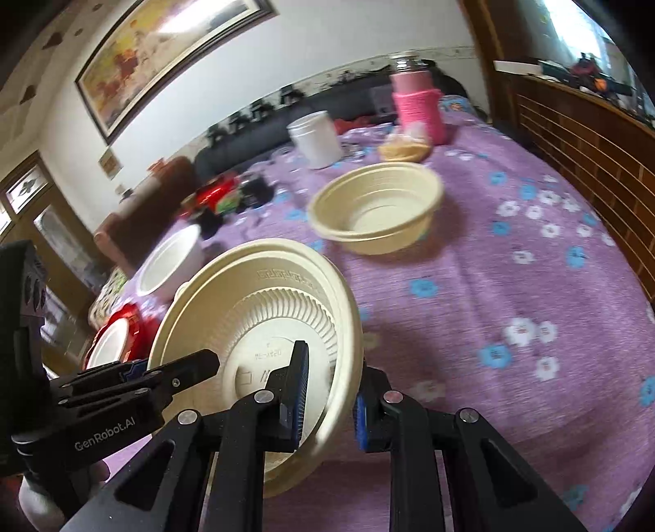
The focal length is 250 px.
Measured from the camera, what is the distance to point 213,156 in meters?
1.428

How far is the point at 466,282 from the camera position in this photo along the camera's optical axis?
18.8cm

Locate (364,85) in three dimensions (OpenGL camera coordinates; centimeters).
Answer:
(23.3, 111.4, -108.9)

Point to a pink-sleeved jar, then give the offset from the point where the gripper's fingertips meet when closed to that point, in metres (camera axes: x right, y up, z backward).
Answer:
(414,105), offset (0.150, 0.330, -0.193)

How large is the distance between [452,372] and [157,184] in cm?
184.4

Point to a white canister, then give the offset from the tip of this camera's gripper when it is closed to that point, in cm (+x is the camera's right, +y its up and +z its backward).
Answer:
(315,139), offset (-1.7, 30.8, -29.7)

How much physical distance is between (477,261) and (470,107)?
106.4cm

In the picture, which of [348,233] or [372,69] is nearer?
[348,233]

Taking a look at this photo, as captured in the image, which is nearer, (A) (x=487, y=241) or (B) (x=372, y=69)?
(A) (x=487, y=241)

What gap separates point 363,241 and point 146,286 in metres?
0.364

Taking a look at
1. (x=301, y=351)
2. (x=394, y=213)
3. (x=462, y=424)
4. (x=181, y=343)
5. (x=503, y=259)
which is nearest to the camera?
(x=462, y=424)

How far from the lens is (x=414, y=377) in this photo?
0.157 meters

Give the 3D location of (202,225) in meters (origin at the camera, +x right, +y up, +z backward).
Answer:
(-0.237, 0.112, -0.445)

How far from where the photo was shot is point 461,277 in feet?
0.636

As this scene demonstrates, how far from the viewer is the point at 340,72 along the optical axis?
1163 mm

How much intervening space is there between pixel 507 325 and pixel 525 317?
1.9cm

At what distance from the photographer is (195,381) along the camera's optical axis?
5.28 inches

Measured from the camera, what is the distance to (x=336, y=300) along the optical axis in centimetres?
10.5

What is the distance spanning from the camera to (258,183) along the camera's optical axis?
438mm
